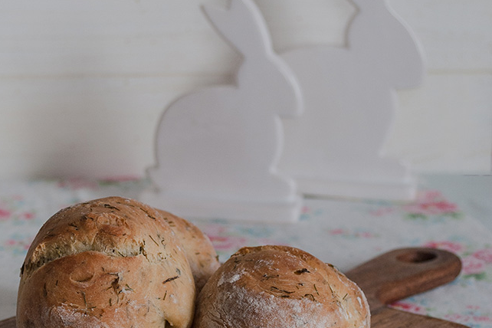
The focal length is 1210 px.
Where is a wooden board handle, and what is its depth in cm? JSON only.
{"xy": [405, 273], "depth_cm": 73.8}
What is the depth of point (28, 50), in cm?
106.7
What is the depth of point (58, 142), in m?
1.099
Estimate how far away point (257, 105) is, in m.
0.941
